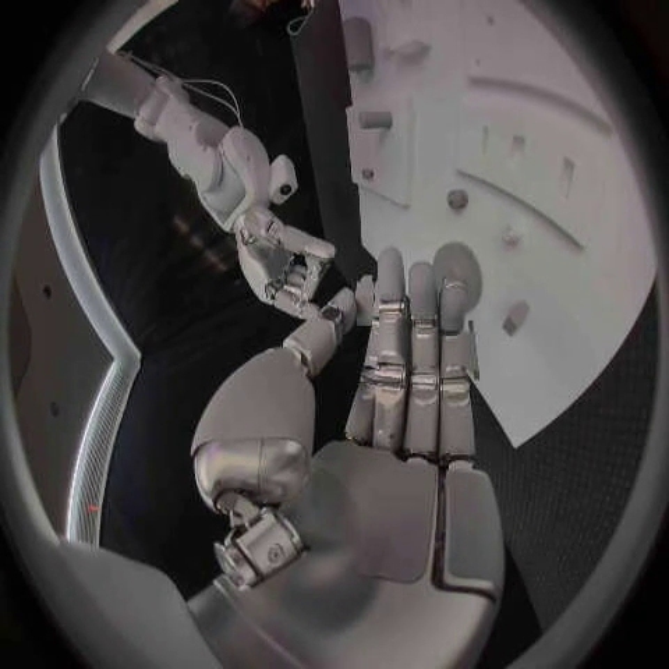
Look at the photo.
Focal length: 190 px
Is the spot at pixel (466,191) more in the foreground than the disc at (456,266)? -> Yes
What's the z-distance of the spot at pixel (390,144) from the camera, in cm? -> Close to 17.2 cm.
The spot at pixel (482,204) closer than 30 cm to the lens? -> Yes
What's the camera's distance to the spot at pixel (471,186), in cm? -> I'd estimate 11.8 cm.
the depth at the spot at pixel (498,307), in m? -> Roughly 0.140 m.
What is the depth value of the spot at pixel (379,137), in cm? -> I'd say 18.2 cm.
